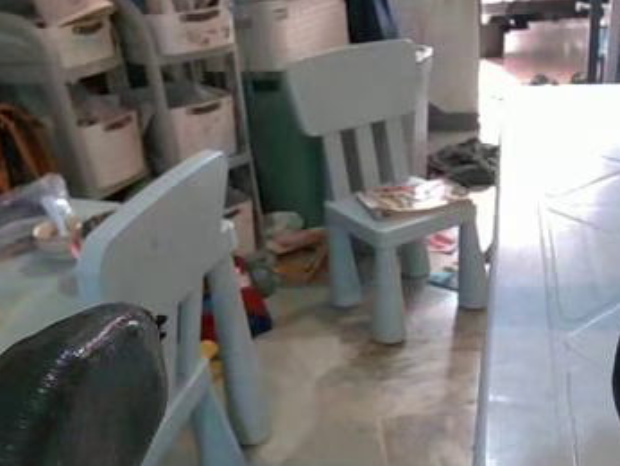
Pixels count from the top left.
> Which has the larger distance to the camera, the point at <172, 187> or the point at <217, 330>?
point at <217, 330>
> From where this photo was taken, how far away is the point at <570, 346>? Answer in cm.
29.9
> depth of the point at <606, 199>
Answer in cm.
46.2
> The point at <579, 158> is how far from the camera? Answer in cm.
54.9
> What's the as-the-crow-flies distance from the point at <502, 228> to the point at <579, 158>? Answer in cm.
15.5
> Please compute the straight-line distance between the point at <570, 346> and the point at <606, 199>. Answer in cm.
19.5
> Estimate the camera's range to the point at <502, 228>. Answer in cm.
43.3
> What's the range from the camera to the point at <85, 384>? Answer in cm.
7.5
